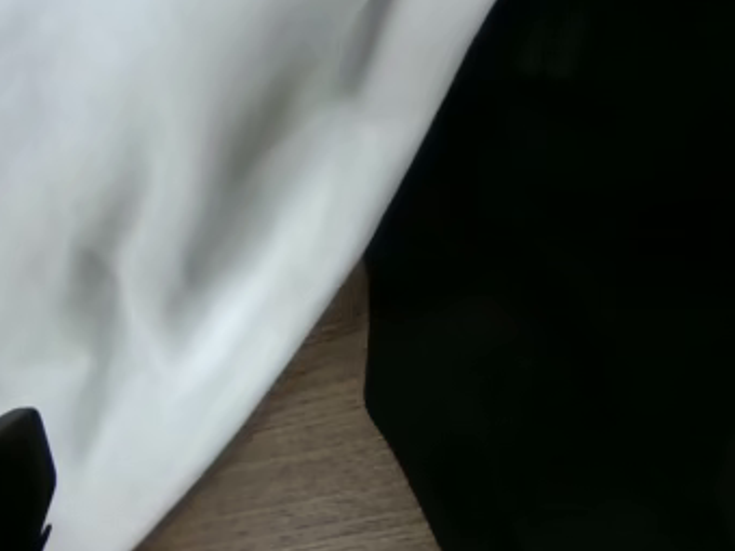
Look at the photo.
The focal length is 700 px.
For a grab at the centre of this view, which way should the robot correct to get the black garment at <640, 377>, right or left?
A: right B: left
A
If this image were projected onto a see-through screen, is the black garment at <640, 377> on the right or left for viewers on the projector's side?
A: right B: left
A
